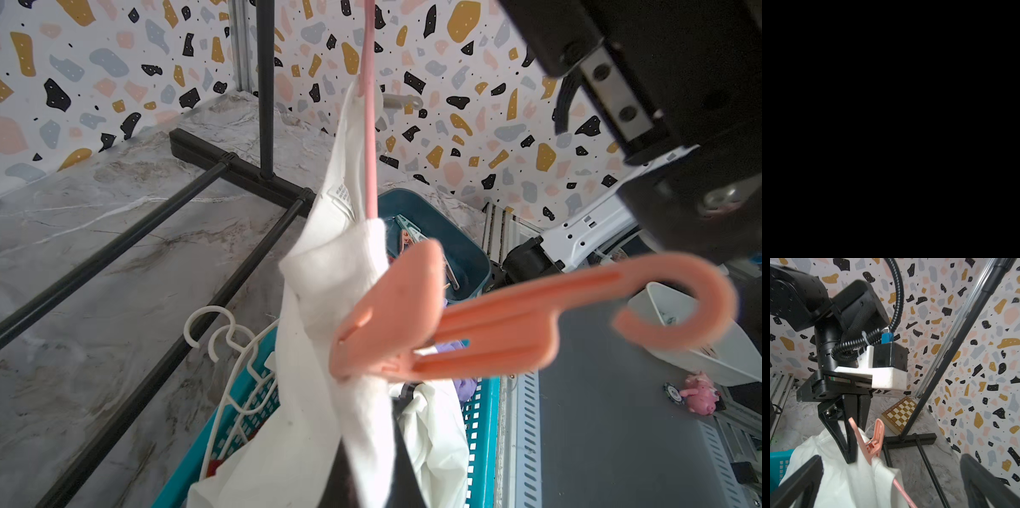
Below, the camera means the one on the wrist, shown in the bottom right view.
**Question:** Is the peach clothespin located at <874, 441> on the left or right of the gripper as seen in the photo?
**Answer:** left

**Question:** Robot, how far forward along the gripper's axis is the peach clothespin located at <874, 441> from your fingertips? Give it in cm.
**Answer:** 5.3

